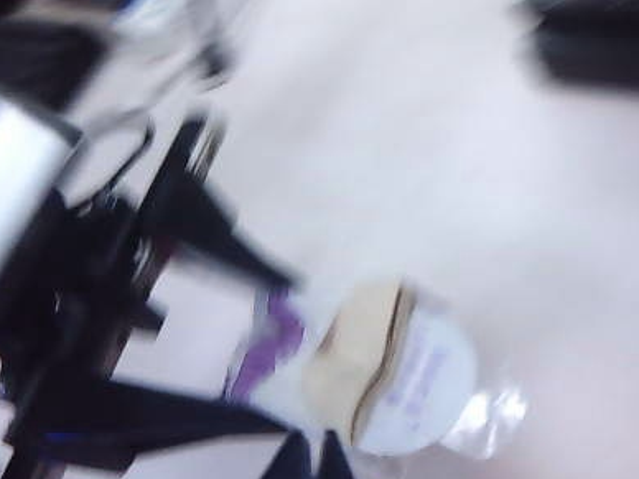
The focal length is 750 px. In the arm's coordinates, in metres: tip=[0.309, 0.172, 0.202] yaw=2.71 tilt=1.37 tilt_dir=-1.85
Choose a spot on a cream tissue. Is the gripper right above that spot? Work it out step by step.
Cream tissue: at (358, 362)
Spot straight below the gripper: below the picture
Error right in the picture ≈ -0.060 m
Error up in the picture ≈ 0.067 m
Picture right, in the arm's axes = (cos(yaw), sin(yaw)) = (cos(2.71), sin(2.71)) = (-0.908, 0.418)
Picture up, in the arm's axes = (-sin(yaw), cos(yaw)) = (-0.418, -0.908)
Move = error right · picture right + error up · picture up = -0.060 · (-0.908, 0.418) + 0.067 · (-0.418, -0.908) = (0.026, -0.086) m
Target = tip + move = (0.309, 0.172) + (0.026, -0.086) = (0.335, 0.086) m
Distance to move = √(0.026² + (-0.086)²) = 0.090 m
Lined up (within 0.02 m)? 0.090 ≥ 0.02, so no
